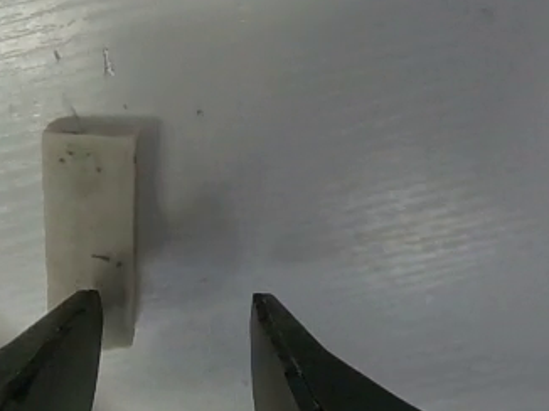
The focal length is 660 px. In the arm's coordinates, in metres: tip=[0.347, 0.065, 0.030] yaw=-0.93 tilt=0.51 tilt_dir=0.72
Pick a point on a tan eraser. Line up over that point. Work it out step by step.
Tan eraser: at (91, 231)
Going straight down, the gripper lands at: (178, 280)
Offset right in the picture ≈ -0.018 m
Offset up in the picture ≈ 0.018 m
Picture right, in the arm's axes = (cos(yaw), sin(yaw)) = (cos(-0.93), sin(-0.93)) = (0.598, -0.802)
Picture up, in the arm's axes = (-sin(yaw), cos(yaw)) = (0.802, 0.598)
Move = offset right · picture right + offset up · picture up = -0.018 · (0.598, -0.802) + 0.018 · (0.802, 0.598) = (0.004, 0.025) m
Target = tip + move = (0.347, 0.065) + (0.004, 0.025) = (0.351, 0.090) m
Distance to move = √(0.004² + 0.025²) = 0.025 m
Lined up before moving (within 0.02 m)? 0.025 ≥ 0.02, so no
